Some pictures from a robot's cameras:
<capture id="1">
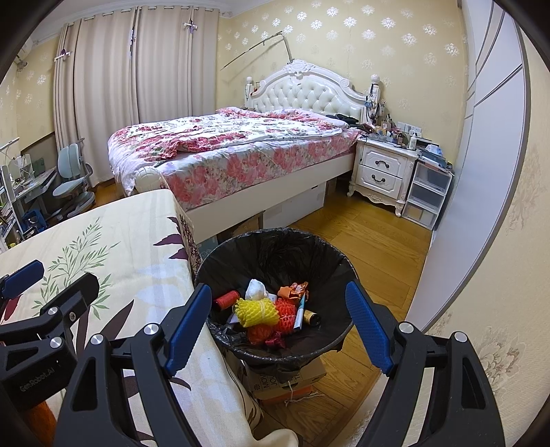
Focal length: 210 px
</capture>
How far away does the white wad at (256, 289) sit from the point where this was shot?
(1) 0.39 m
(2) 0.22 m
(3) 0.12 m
1
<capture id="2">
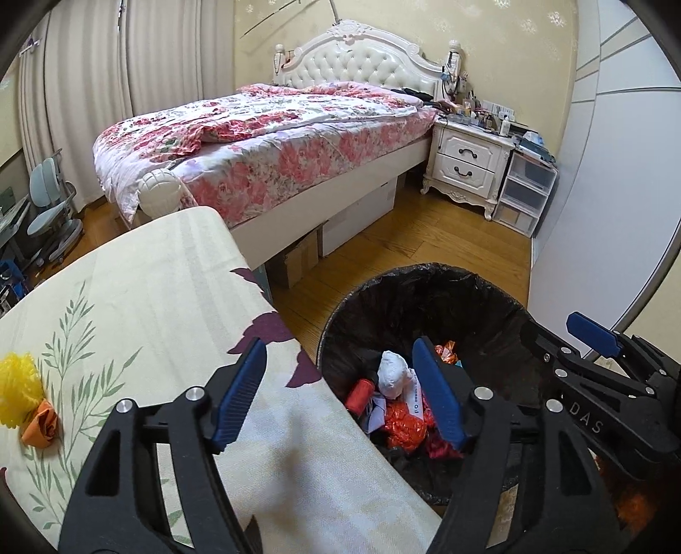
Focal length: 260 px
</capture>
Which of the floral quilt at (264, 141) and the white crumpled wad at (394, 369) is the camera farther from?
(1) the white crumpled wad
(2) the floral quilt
2
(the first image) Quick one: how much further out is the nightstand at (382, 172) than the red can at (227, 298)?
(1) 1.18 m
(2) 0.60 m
1
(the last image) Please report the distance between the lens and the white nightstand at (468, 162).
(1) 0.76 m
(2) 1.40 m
2
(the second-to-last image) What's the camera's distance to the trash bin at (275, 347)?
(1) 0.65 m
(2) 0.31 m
2
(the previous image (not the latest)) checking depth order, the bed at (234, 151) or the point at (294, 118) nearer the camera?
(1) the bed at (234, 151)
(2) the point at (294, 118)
1
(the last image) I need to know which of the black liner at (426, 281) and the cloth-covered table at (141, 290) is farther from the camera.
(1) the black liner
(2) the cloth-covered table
1
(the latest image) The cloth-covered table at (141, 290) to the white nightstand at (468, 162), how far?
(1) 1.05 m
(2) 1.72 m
2
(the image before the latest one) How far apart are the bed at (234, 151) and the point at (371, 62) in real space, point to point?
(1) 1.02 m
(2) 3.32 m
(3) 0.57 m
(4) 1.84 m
4
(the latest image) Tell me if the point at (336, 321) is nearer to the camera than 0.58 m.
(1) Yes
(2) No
1
